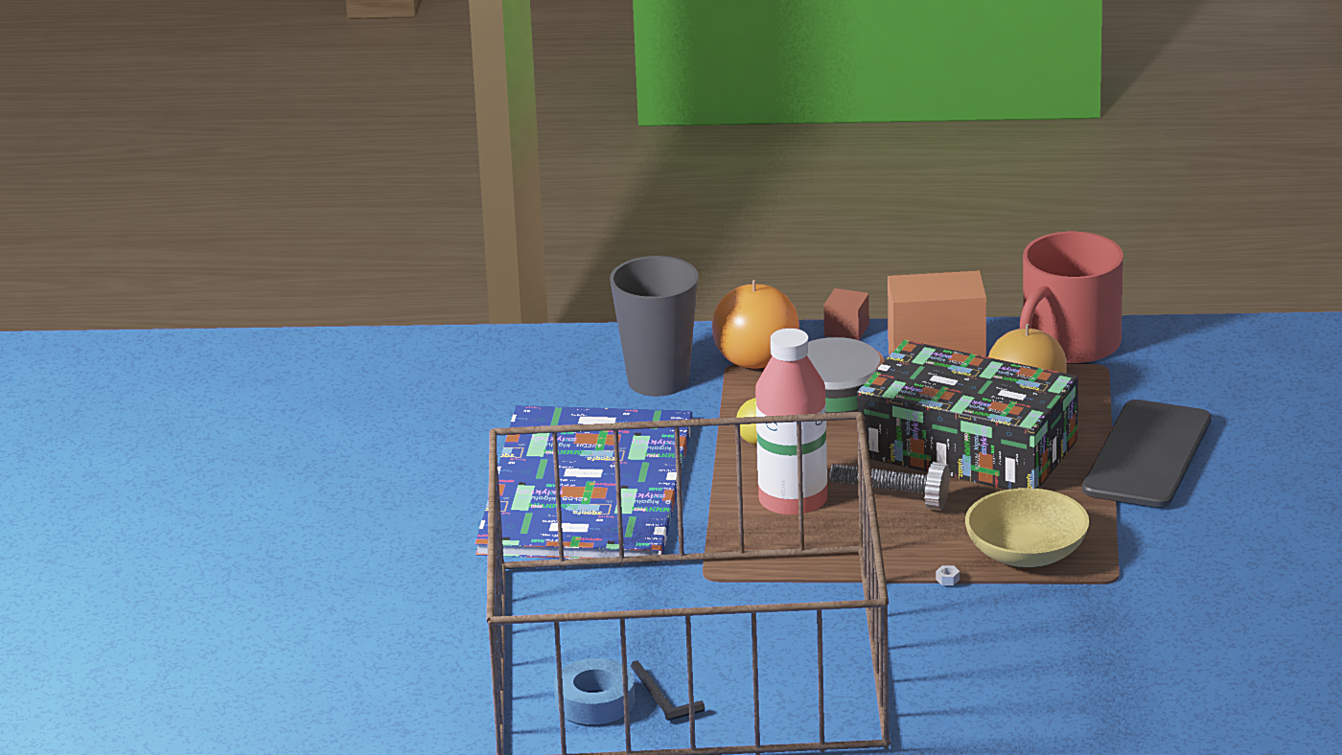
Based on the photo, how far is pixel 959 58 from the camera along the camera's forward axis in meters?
5.67

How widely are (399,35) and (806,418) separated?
2771 mm

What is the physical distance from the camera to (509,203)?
4639 mm

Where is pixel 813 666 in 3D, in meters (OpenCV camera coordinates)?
(0.110, 0.223, 3.267)

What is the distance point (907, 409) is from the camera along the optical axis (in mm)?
3483

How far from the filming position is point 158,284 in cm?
539.5

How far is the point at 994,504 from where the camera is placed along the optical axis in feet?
11.21

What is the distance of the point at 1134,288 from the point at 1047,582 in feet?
6.49

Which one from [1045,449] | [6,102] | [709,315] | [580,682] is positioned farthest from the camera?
[6,102]

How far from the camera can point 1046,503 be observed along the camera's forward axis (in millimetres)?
3418

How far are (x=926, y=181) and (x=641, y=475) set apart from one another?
83.67 inches

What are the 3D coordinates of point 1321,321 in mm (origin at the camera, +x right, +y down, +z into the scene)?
(568, -49, 3706)

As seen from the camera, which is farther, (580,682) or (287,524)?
(287,524)

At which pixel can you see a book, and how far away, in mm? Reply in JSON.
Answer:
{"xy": [587, 484], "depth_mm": 3490}

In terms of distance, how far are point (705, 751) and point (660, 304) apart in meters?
0.54

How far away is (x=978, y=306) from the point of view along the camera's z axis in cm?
360.6

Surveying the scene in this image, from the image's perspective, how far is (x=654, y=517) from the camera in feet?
11.29

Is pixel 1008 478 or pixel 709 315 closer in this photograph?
pixel 1008 478
